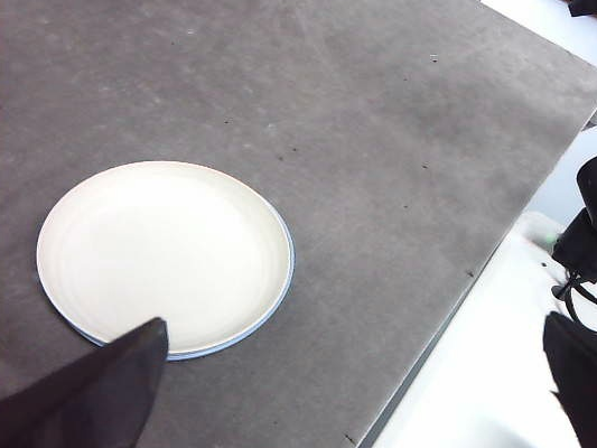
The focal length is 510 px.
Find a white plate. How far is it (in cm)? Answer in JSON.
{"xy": [171, 240], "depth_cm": 48.2}
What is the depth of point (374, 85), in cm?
74.0
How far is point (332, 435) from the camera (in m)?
0.402
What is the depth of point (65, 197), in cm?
47.0
